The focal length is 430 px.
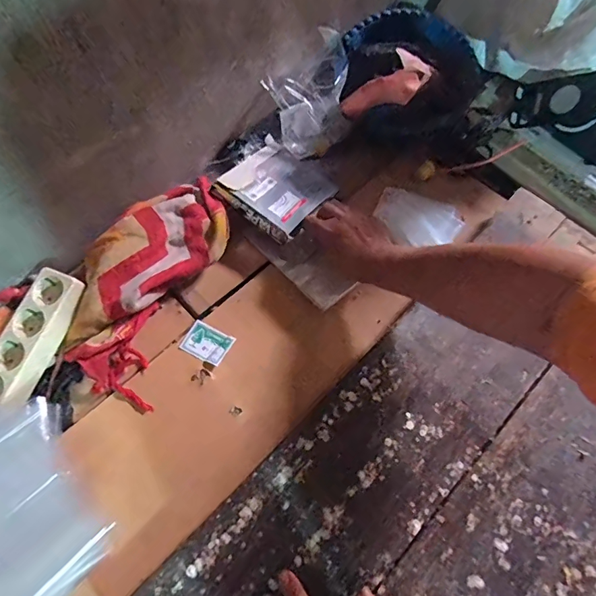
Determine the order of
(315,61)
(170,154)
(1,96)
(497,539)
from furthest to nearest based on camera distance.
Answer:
(315,61) > (170,154) > (497,539) > (1,96)

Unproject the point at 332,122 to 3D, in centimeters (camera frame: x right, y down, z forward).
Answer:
(5.5, -28.6, 69.7)

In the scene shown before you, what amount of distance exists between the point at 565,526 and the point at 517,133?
1.850ft

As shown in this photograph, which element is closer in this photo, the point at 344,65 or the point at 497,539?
the point at 497,539

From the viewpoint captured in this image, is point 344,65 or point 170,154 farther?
point 344,65

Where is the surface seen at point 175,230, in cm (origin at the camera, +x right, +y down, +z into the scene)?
(-16.8, -9.2, 59.0)

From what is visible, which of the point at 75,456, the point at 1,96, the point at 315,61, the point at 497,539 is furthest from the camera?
the point at 315,61

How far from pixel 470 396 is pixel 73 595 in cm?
48.5

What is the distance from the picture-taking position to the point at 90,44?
0.417m

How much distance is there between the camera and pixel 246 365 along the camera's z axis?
0.560 metres

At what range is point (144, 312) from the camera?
576mm

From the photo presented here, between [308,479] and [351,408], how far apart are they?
94mm

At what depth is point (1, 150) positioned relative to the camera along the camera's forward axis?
43.4 cm

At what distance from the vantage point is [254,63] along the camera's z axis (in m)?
0.578

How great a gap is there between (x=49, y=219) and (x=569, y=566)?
70.0 cm

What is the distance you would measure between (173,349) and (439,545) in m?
0.387

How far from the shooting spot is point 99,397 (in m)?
0.550

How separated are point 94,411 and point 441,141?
62.2 centimetres

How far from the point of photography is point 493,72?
71.4 cm

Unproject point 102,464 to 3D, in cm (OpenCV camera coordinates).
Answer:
(-22.6, 19.2, 49.5)

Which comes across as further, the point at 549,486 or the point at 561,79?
the point at 561,79

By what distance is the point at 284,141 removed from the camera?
28.05 inches

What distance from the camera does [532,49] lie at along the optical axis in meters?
0.569
